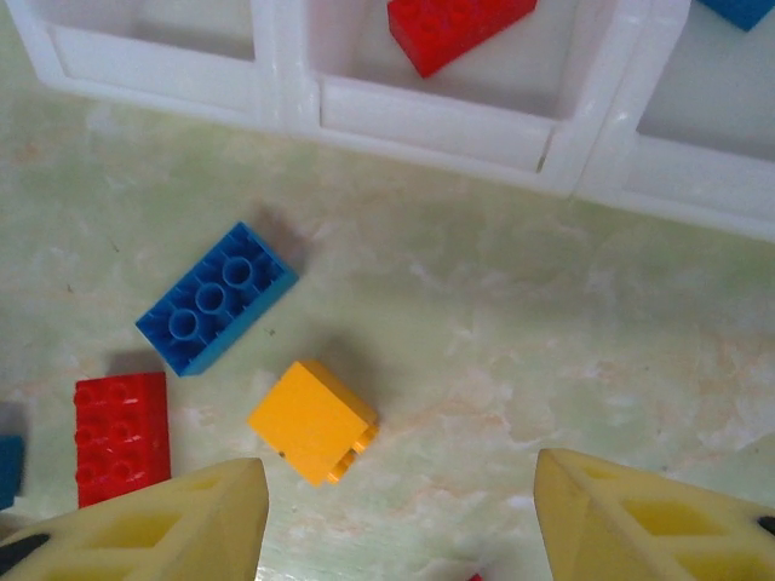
> If the robot pushed the blue lego @ (12,444) sideways toward the orange-yellow lego @ (310,418), would it push to the left or right, as seen by the camera?
right
> Trimming a strip off just one side edge, which side, left or right, would you crop to cut out the blue brick @ (240,277) but keep the blue lego @ (12,444)?
right
